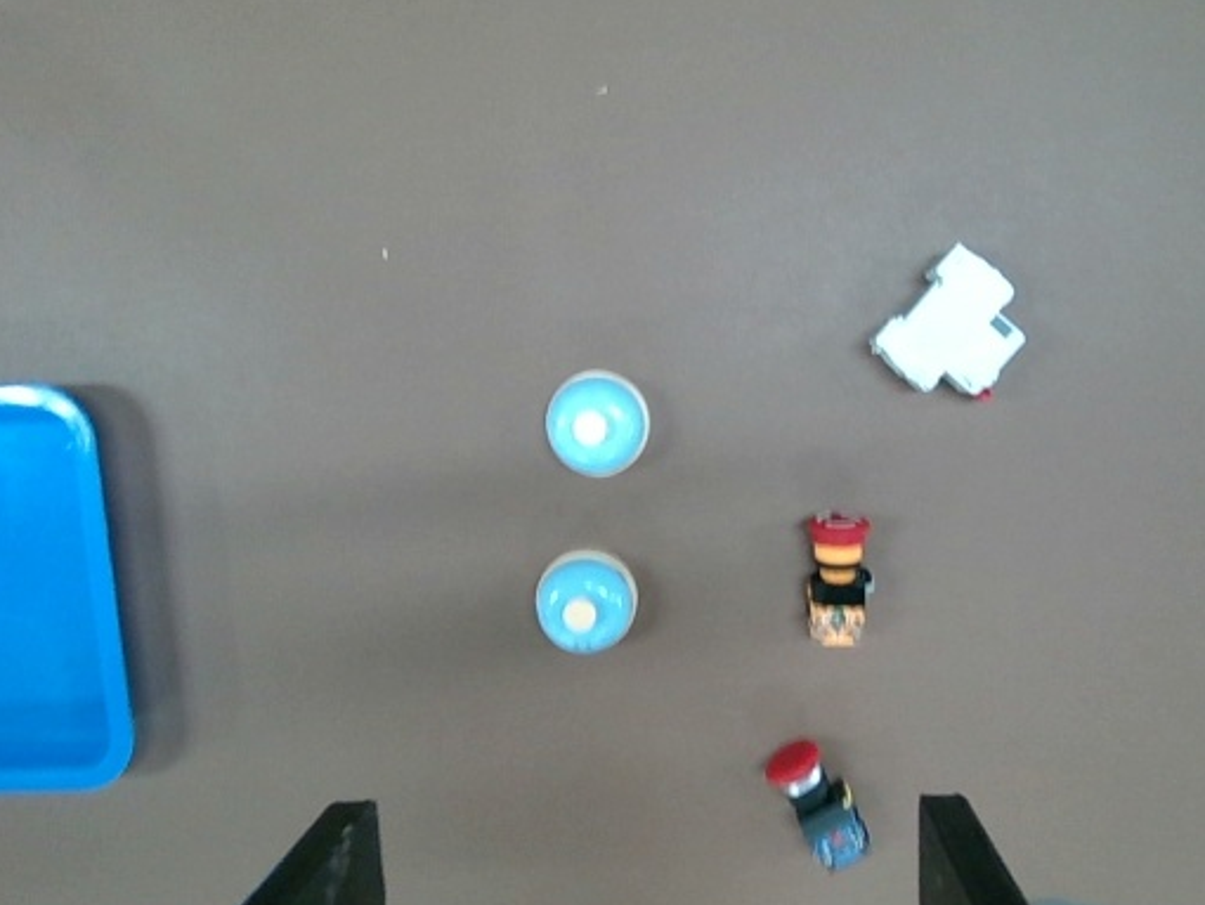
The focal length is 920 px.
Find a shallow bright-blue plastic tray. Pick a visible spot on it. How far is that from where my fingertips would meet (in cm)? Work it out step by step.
Where the fingertips would meet: pixel (649, 814), depth ≈ 16.4 cm
Shallow bright-blue plastic tray: pixel (38, 702), depth ≈ 61.3 cm
Ahead = object depth − fingertip depth = 61.3 − 16.4 = 44.9 cm
Right of the fingertips ≈ -44.3 cm
Down from the fingertips ≈ 9.0 cm
Distance = √(ahead² + right² + down²) = √(44.9² + (-44.3)² + 9.0²) = 63.7 cm
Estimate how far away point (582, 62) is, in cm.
54.7
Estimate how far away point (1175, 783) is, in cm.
59.7
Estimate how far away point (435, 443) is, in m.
0.584
